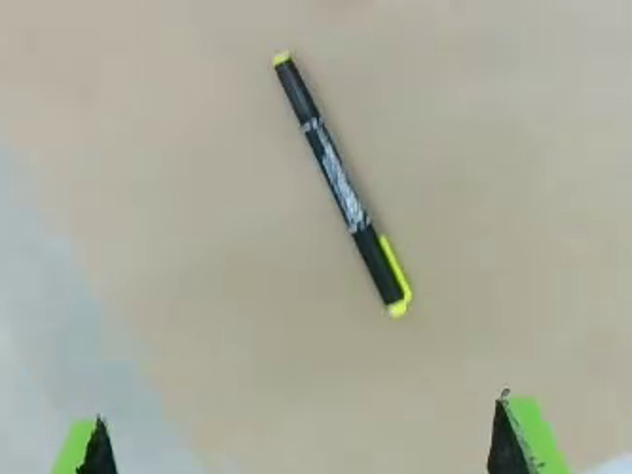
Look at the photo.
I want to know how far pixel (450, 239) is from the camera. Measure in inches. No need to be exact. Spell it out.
Thirteen inches.
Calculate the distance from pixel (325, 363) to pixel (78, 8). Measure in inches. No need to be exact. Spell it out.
Nine inches.
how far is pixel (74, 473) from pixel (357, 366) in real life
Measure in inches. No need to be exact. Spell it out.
Ten inches.
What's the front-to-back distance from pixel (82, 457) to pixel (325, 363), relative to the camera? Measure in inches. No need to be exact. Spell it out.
Nine inches.
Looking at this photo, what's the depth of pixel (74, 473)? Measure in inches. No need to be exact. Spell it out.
Five inches.
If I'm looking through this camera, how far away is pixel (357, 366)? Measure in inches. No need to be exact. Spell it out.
Fourteen inches.
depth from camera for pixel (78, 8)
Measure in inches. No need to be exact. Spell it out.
Thirteen inches.
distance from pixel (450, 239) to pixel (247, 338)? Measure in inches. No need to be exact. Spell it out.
Five inches.
